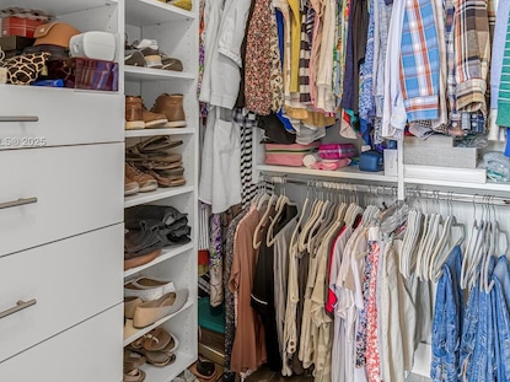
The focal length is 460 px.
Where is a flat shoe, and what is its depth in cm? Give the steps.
Pixel: (159, 308)
Edge pixels: (133, 322), (187, 294)
Apparent span = √((187 - 133)² + (322 - 294)²) = 61 px
Physical span ≈ 21.0 cm
Depth = focal length · physical span / apparent span = 460 · 21.0 / 61 = 158.4 cm
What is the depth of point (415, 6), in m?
1.362
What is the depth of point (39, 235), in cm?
118.1
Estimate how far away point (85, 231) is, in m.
1.298
